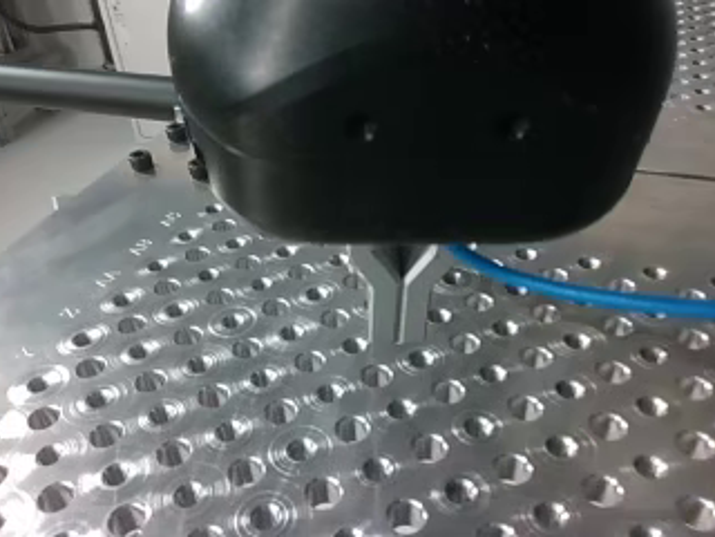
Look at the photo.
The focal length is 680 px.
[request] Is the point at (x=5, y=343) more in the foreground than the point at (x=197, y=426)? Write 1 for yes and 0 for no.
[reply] 0
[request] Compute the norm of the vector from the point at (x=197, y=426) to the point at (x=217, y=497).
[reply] 1.0 inches
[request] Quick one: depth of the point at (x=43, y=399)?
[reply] 7.2 inches
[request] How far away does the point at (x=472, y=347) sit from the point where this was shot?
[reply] 7.7 inches
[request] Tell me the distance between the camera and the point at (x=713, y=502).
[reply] 5.9 inches
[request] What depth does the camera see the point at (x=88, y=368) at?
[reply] 7.6 inches
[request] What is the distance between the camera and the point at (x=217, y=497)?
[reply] 6.1 inches
